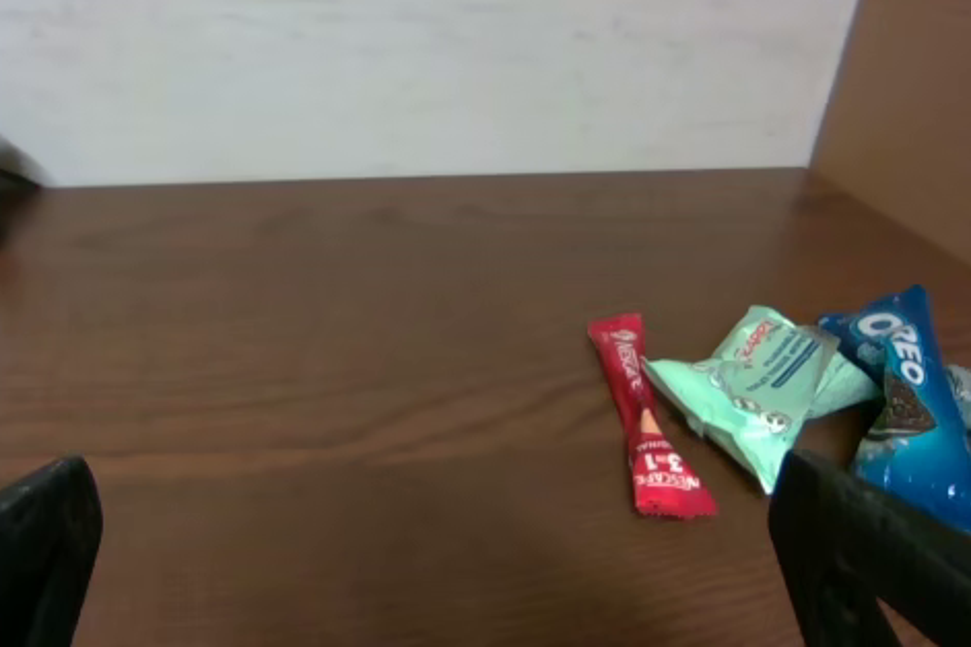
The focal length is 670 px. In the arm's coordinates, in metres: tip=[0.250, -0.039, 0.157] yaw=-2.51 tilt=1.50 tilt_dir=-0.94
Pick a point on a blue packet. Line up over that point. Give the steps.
Blue packet: at (914, 454)
Going straight down, the gripper lands: below the image
Offset right in the image ≈ 0.225 m
Offset up in the image ≈ 0.162 m
Image right, in the arm's axes = (cos(yaw), sin(yaw)) = (cos(-2.51), sin(-2.51)) = (-0.807, -0.590)
Image up, in the arm's axes = (-sin(yaw), cos(yaw)) = (0.590, -0.807)
Move = offset right · image right + offset up · image up = 0.225 · (-0.807, -0.590) + 0.162 · (0.590, -0.807) = (-0.086, -0.263) m
Target = tip + move = (0.250, -0.039) + (-0.086, -0.263) = (0.164, -0.302) m
Length of the move = √((-0.086)² + (-0.263)²) = 0.277 m
Lined up already (within 0.02 m)? 0.277 ≥ 0.02, so no
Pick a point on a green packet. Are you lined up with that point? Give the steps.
Green packet: at (776, 380)
Going straight down, the gripper lands: below the image
Offset right in the image ≈ 0.189 m
Offset up in the image ≈ 0.221 m
Image right, in the arm's axes = (cos(yaw), sin(yaw)) = (cos(-2.51), sin(-2.51)) = (-0.807, -0.590)
Image up, in the arm's axes = (-sin(yaw), cos(yaw)) = (0.590, -0.807)
Move = offset right · image right + offset up · image up = 0.189 · (-0.807, -0.590) + 0.221 · (0.590, -0.807) = (-0.022, -0.290) m
Target = tip + move = (0.250, -0.039) + (-0.022, -0.290) = (0.228, -0.329) m
Length of the move = √((-0.022)² + (-0.290)²) = 0.291 m
Lined up (within 0.02 m)? 0.291 ≥ 0.02, so no
